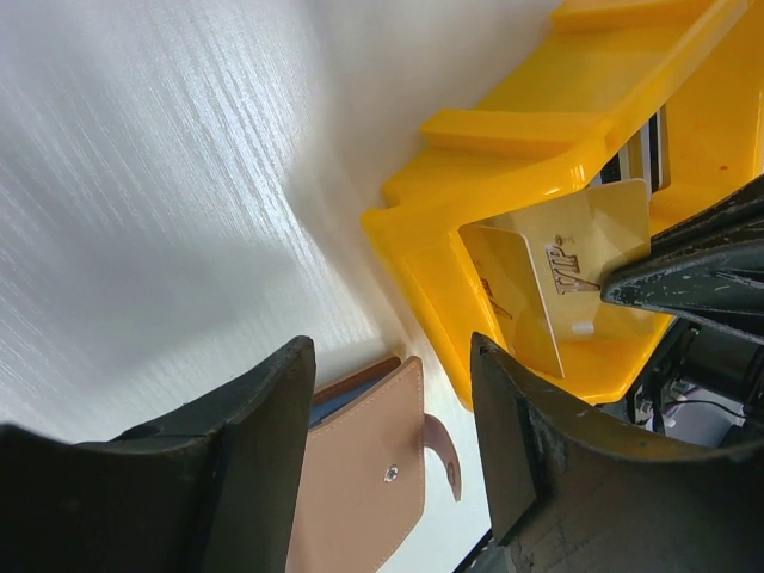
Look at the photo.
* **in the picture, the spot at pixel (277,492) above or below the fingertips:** below
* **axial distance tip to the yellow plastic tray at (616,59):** 9 cm
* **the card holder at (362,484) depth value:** 20 cm
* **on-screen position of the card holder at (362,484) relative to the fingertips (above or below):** below
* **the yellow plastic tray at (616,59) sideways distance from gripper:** 8 cm to the right
